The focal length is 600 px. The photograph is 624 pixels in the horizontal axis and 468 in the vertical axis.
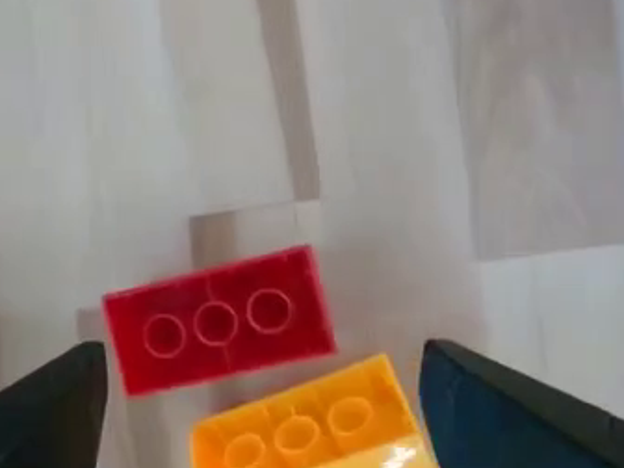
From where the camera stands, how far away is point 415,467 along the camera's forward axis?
0.17m

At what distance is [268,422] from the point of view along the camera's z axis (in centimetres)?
18.0

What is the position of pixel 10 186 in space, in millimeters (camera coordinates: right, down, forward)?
(-106, -17, 199)

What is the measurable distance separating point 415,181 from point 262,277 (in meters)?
0.06

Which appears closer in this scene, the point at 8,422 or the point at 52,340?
the point at 8,422

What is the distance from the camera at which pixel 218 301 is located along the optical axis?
6.82 inches

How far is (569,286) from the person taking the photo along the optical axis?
0.632 feet

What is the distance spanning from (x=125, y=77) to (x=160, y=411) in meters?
0.11

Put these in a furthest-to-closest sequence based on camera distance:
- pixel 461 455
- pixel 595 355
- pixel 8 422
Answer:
1. pixel 595 355
2. pixel 461 455
3. pixel 8 422

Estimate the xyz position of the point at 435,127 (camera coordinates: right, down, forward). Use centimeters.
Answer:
(3.6, -3.2, 19.5)

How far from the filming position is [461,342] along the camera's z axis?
0.19 meters

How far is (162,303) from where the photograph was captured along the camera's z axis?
17.4 cm

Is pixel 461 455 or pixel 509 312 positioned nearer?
pixel 461 455

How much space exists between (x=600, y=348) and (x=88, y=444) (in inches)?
6.22

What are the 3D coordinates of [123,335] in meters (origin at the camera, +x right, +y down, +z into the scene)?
(-0.057, 0.030, 0.174)

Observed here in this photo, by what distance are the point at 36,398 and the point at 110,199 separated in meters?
0.13

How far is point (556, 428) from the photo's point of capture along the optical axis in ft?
0.25

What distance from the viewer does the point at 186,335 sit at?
0.571 feet

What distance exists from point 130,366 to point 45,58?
4.37 inches

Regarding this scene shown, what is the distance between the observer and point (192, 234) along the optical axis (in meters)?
0.20

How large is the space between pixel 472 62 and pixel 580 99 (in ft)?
0.11

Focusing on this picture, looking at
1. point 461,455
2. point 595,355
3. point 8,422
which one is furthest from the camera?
point 595,355
